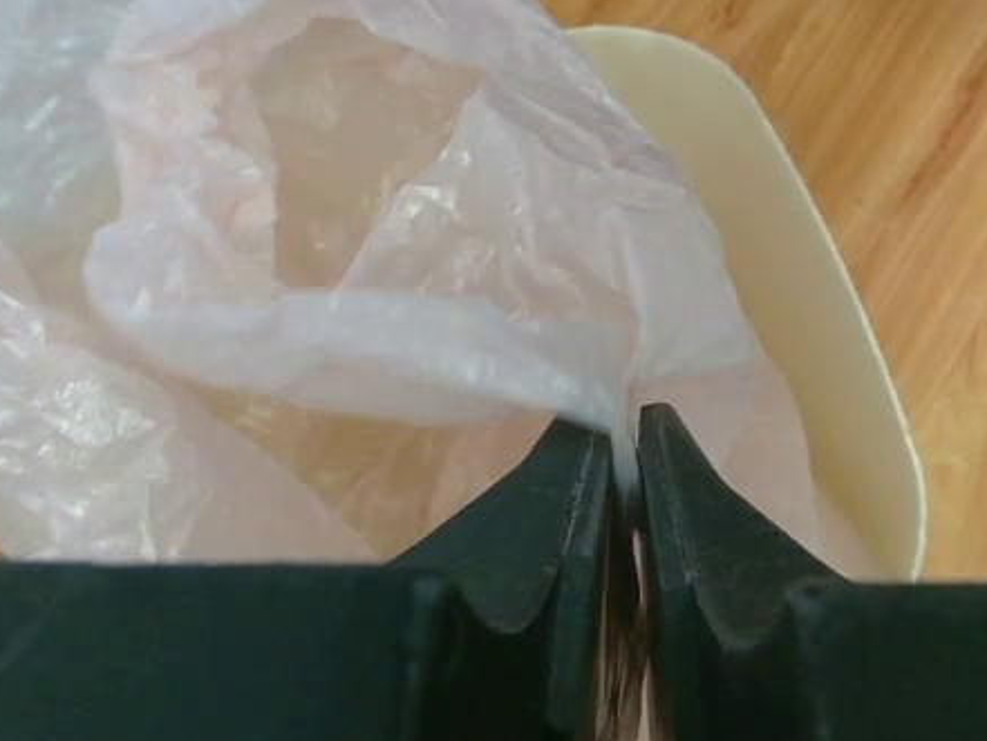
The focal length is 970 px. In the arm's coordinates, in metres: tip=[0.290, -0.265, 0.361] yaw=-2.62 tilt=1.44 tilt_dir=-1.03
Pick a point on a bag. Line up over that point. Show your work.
Bag: pixel (285, 343)
Spot straight below the gripper: (623, 416)
Error right in the picture: about -0.051 m
Error up in the picture: about 0.007 m
Picture right, in the arm's axes = (cos(yaw), sin(yaw)) = (cos(-2.62), sin(-2.62)) = (-0.867, -0.498)
Picture up, in the arm's axes = (-sin(yaw), cos(yaw)) = (0.498, -0.867)
Move = error right * picture right + error up * picture up = -0.051 * (-0.867, -0.498) + 0.007 * (0.498, -0.867) = (0.048, 0.019) m
Target = tip + move = (0.290, -0.265) + (0.048, 0.019) = (0.338, -0.246) m
Distance to move = sqrt(0.048^2 + 0.019^2) = 0.052 m
Lined up to begin with (within 0.02 m)? 0.052 >= 0.02, so no
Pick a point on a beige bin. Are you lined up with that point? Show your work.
Beige bin: pixel (679, 90)
Spot straight below the gripper: (623, 416)
Error right in the picture: about 0.007 m
Error up in the picture: about 0.152 m
Picture right, in the arm's axes = (cos(yaw), sin(yaw)) = (cos(-2.62), sin(-2.62)) = (-0.867, -0.498)
Picture up, in the arm's axes = (-sin(yaw), cos(yaw)) = (0.498, -0.867)
Move = error right * picture right + error up * picture up = 0.007 * (-0.867, -0.498) + 0.152 * (0.498, -0.867) = (0.070, -0.135) m
Target = tip + move = (0.290, -0.265) + (0.070, -0.135) = (0.360, -0.400) m
Distance to move = sqrt(0.070^2 + (-0.135)^2) = 0.152 m
Lined up (within 0.02 m)? 0.152 >= 0.02, so no
